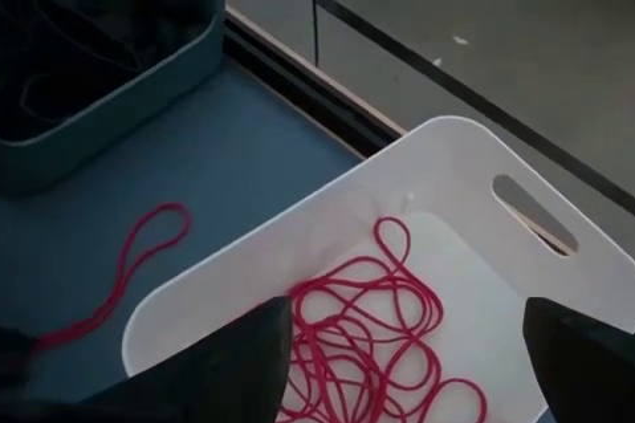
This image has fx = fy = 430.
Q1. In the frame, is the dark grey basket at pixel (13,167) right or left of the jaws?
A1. left

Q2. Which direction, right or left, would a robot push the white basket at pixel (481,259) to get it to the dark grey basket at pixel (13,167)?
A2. left

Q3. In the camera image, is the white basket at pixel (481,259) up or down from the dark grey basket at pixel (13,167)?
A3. down

